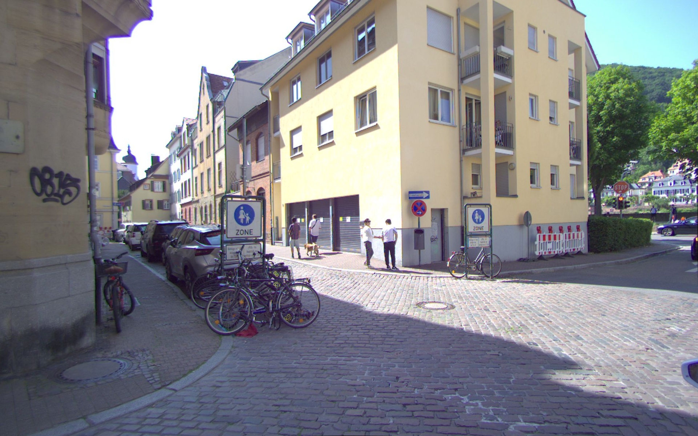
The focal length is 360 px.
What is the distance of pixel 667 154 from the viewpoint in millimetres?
35840

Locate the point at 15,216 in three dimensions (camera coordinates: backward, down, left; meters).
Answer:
(-3.77, -0.05, 3.55)

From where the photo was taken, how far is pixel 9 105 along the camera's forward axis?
3.73 meters

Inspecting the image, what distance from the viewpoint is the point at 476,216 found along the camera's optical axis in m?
10.7

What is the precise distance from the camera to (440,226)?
46.4ft

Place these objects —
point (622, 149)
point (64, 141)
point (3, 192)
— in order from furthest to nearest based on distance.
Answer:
point (622, 149), point (64, 141), point (3, 192)

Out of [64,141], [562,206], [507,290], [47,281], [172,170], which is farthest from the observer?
[172,170]

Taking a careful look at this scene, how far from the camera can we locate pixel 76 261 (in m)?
4.42

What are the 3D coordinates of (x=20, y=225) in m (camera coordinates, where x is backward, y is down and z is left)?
(-3.78, 0.05, 3.50)

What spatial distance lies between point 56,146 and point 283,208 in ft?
54.9

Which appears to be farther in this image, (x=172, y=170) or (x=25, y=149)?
(x=172, y=170)

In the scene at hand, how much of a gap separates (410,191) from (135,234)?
17.1 m

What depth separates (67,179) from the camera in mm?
4374

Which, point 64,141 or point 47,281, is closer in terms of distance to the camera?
point 47,281

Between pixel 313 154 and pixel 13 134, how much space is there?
1423 cm

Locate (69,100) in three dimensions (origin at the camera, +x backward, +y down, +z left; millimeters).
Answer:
(-4391, -1421, 3465)

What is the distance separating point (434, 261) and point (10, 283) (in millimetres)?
11261

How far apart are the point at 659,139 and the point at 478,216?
35.2m

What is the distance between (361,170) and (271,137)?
33.1 ft

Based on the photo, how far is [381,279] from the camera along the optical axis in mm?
9681

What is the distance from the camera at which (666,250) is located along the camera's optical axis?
58.5 ft

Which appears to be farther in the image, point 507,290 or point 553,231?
point 553,231

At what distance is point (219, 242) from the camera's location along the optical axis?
7.50 metres
